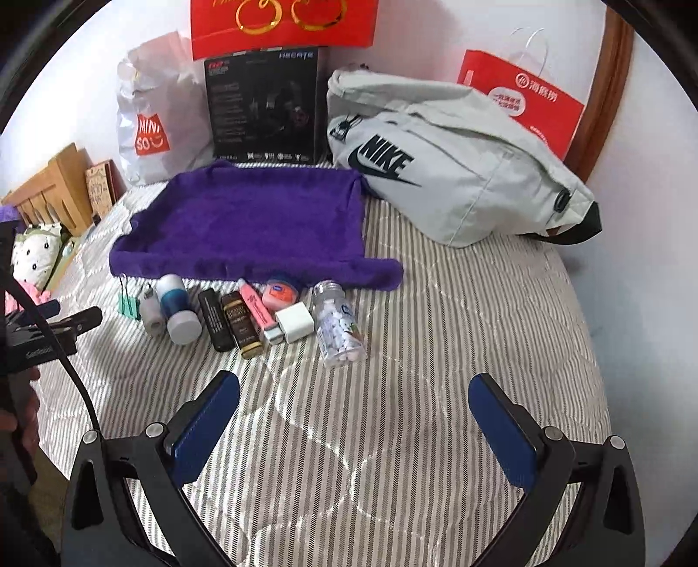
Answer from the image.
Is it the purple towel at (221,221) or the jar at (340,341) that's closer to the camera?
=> The jar
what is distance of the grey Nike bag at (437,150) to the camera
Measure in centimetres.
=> 28 cm
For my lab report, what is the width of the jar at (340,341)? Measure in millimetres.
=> 36 mm
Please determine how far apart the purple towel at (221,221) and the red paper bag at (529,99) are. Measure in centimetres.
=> 53 cm
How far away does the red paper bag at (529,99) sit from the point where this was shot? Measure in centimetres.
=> 28 cm
